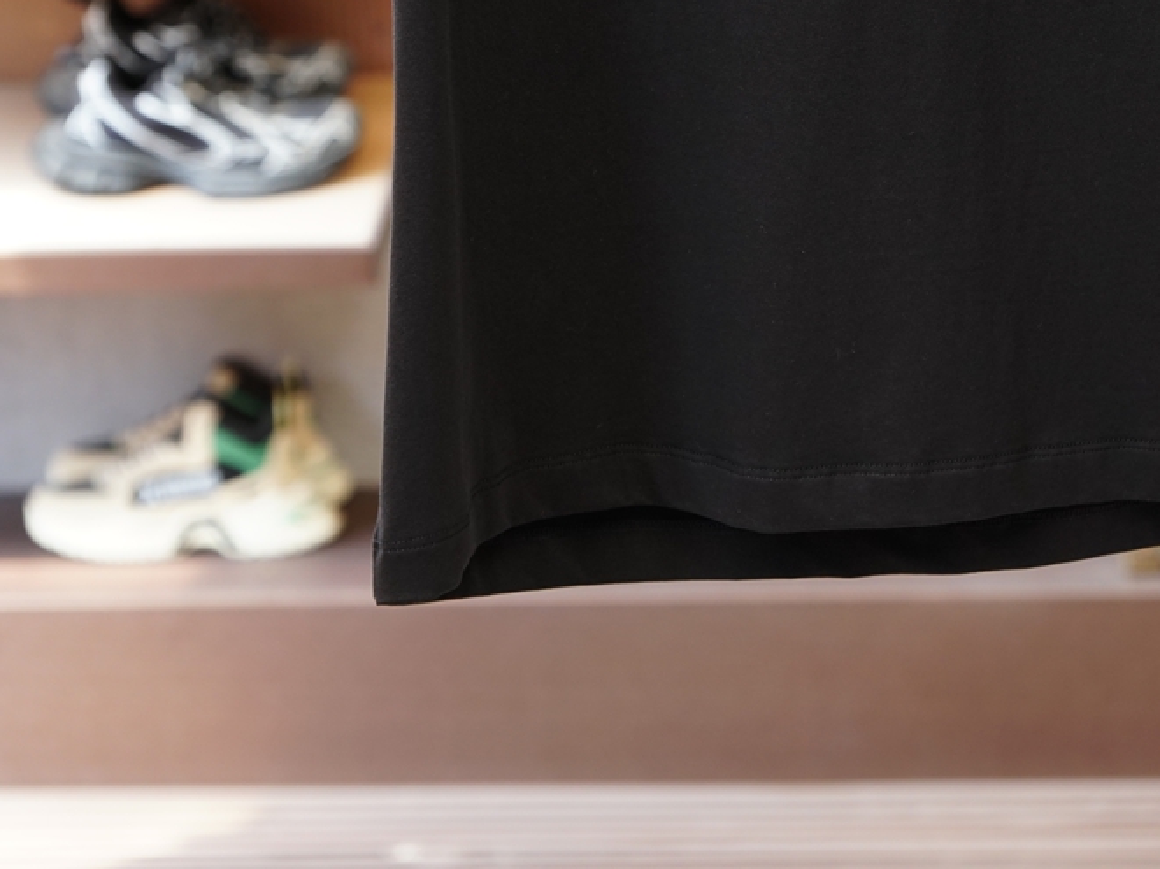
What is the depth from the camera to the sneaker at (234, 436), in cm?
406.9
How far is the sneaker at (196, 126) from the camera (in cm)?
405.1
